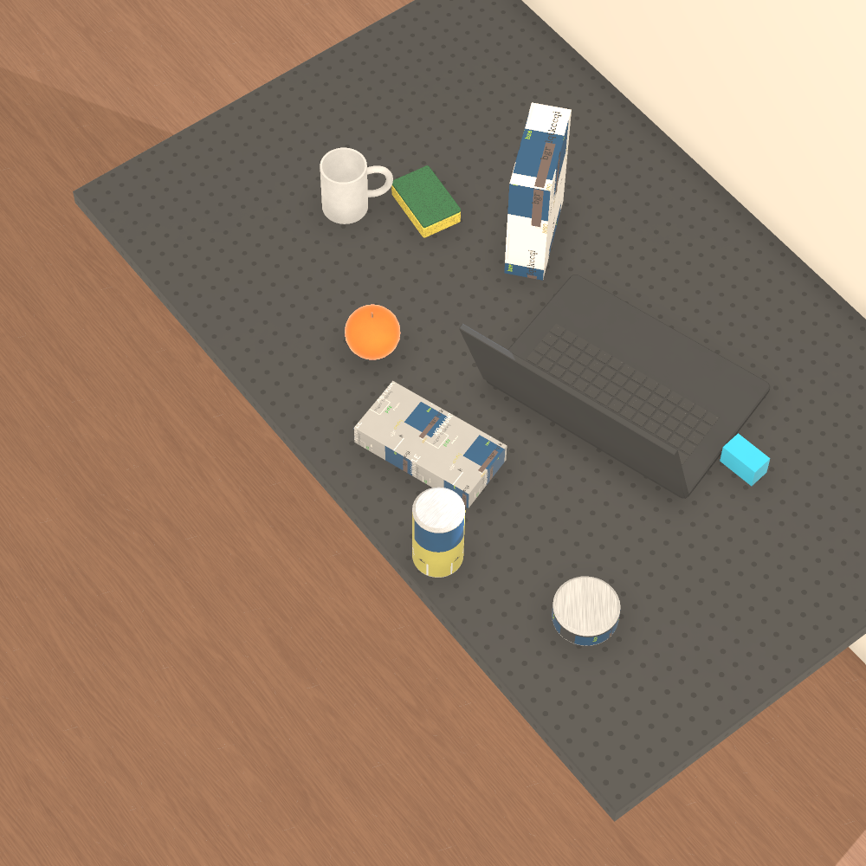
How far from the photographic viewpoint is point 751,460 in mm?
2864

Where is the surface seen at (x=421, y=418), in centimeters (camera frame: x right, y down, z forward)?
(-1.5, -1.9, 289.2)

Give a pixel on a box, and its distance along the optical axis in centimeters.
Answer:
(429,442), 287.1 centimeters

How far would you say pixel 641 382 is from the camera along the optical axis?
2.956 meters

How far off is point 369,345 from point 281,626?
2.708 ft

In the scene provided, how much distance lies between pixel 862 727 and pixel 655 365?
34.78 inches

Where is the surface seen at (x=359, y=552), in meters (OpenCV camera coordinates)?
(-0.124, 0.201, 3.696)

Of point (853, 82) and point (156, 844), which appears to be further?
point (156, 844)

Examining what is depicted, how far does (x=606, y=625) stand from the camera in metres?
2.730

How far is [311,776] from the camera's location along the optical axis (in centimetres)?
347.4

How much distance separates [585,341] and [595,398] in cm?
9.4

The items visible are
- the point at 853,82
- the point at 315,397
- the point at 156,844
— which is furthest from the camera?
the point at 156,844

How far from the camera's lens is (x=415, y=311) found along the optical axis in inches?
119.43

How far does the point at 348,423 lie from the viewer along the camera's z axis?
2932 millimetres

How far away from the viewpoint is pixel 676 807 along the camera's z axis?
135.81 inches

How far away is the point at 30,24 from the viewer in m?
4.343

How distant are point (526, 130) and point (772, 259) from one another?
411 millimetres

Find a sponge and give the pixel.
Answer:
(426, 201)

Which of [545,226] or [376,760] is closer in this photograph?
[545,226]
